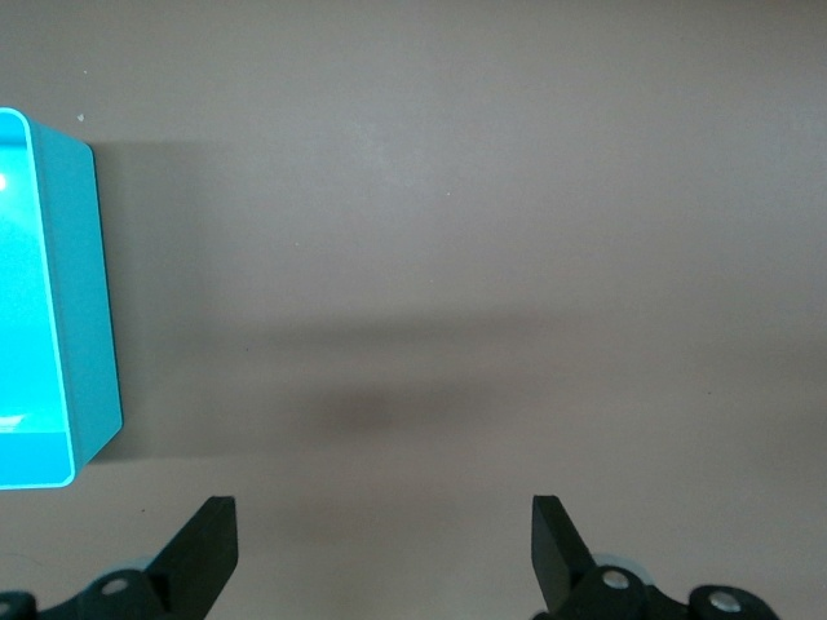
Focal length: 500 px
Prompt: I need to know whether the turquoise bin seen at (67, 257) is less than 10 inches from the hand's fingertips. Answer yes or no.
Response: No.

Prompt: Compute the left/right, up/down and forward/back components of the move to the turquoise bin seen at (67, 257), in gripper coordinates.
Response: Left 11.9 inches, up 3.5 inches and forward 11.4 inches.

